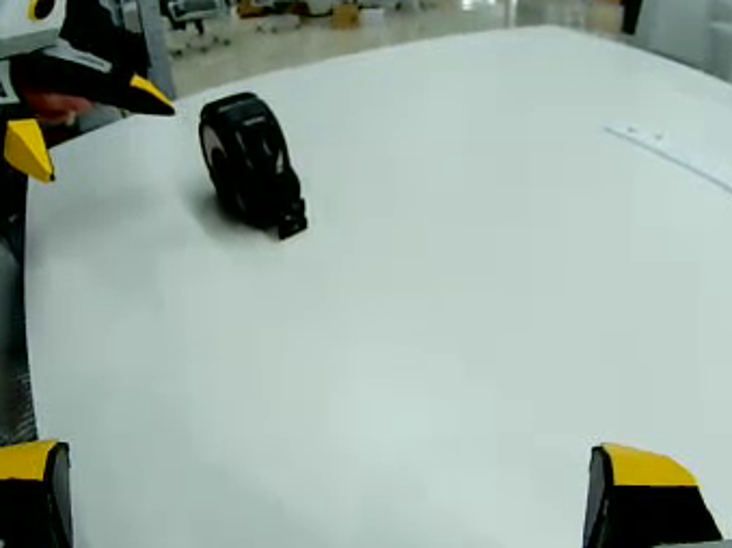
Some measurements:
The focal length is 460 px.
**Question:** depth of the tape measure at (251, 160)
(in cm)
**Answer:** About 31.0 cm.

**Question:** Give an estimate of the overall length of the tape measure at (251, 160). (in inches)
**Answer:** About 4.1 in.

